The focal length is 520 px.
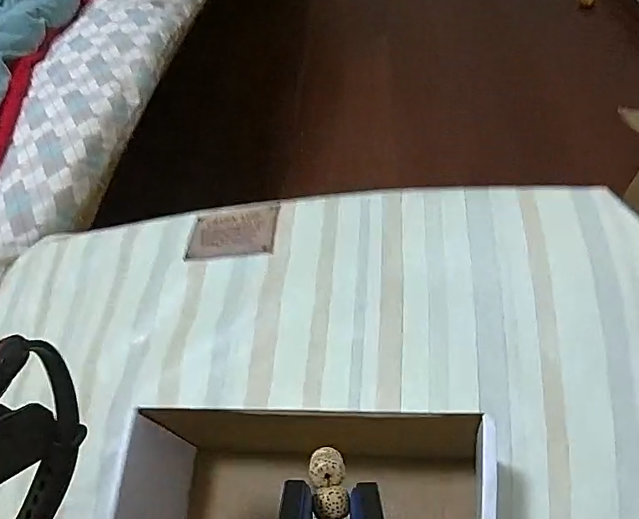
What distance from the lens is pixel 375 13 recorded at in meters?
1.50

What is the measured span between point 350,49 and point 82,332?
1.23m

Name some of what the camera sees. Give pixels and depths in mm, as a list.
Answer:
- open cardboard box (157,492): 254 mm

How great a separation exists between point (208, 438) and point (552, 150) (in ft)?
3.14

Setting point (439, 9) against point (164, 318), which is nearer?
point (164, 318)

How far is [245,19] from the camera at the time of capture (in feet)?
5.61

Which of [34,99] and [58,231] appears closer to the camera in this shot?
[58,231]

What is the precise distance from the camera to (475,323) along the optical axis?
0.993 ft

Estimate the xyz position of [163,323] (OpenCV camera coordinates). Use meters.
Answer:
(-0.116, 0.045, 0.369)

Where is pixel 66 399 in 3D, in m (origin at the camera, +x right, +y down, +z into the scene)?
(-0.089, 0.045, 0.159)

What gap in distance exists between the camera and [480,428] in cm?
20.7

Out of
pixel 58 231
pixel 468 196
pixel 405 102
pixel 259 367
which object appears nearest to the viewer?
pixel 259 367

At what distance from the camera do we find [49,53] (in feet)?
2.40

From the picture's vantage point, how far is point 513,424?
0.853 feet

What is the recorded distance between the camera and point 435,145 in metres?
1.07

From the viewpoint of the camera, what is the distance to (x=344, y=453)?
0.864 feet

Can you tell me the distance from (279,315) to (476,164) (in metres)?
0.78

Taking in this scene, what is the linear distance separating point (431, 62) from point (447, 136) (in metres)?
0.32
